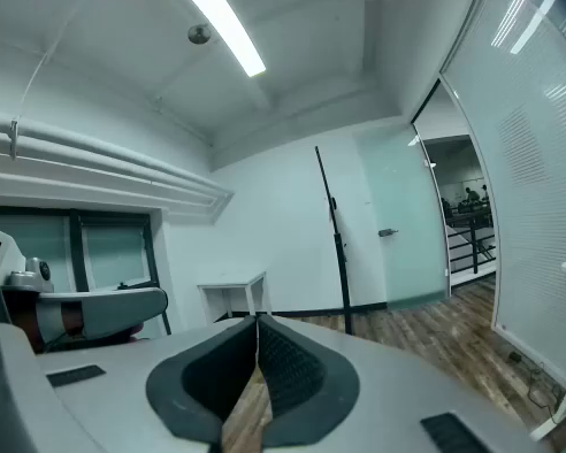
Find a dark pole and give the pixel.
(x=337, y=244)

